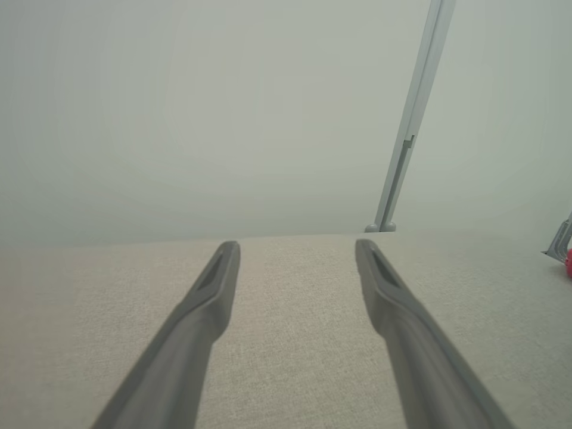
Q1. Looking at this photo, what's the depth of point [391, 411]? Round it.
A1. The depth at point [391, 411] is 20 cm.

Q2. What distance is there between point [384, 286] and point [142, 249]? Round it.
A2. Going straight from point [384, 286] to point [142, 249] covers 37 cm.

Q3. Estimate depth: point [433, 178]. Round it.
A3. The range from the camera to point [433, 178] is 86 cm.

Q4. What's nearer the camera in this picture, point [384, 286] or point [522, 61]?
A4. Of point [384, 286] and point [522, 61], the lower depth value goes to point [384, 286].

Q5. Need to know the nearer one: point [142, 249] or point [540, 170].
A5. Comparing point [142, 249] with point [540, 170], the nearer to the camera is point [142, 249].

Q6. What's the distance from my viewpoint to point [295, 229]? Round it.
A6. From the viewpoint of this photo, point [295, 229] is 80 cm away.

